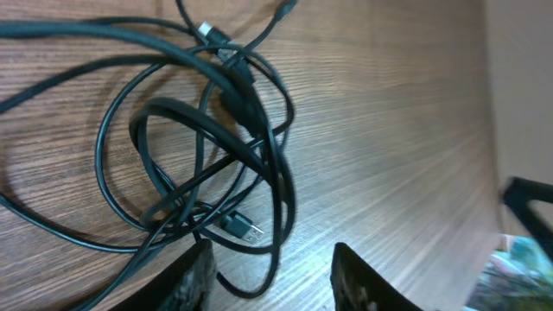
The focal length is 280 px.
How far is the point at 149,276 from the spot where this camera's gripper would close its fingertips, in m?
0.10

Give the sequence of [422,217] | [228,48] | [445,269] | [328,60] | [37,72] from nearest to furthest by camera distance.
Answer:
1. [37,72]
2. [228,48]
3. [328,60]
4. [422,217]
5. [445,269]

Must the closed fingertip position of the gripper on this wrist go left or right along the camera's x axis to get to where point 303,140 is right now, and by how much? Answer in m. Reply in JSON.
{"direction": "right", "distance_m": 0.024}

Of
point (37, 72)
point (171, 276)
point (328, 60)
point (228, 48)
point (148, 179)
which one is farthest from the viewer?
point (328, 60)

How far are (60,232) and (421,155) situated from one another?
1.287 ft

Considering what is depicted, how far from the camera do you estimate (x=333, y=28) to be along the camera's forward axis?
0.27 meters

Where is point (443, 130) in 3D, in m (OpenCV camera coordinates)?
(0.260, -0.041, 0.434)

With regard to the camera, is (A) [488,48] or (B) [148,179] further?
(A) [488,48]

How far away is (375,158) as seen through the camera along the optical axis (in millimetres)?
309

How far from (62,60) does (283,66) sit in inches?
5.69

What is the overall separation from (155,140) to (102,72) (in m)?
0.04

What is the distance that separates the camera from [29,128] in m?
0.13

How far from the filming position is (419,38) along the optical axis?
15.12 inches

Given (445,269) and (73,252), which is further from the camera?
(445,269)

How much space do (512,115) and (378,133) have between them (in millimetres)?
489

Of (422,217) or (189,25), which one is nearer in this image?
(189,25)

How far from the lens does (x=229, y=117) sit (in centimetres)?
19.3

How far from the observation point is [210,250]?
89 mm

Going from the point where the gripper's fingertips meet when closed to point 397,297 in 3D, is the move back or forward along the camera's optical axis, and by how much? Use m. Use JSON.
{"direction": "back", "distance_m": 0.036}

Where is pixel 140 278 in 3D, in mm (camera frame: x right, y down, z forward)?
(-77, 69, 156)

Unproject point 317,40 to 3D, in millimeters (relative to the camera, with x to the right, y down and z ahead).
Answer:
(36, -104, 251)

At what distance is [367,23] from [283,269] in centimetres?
26.5

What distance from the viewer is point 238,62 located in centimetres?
19.4

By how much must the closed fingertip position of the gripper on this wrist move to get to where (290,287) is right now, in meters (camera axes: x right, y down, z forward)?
(0.012, 0.073, 0.132)

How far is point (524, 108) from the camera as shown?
0.58 m

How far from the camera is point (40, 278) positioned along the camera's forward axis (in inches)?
5.07

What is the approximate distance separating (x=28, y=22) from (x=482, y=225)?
2.341ft
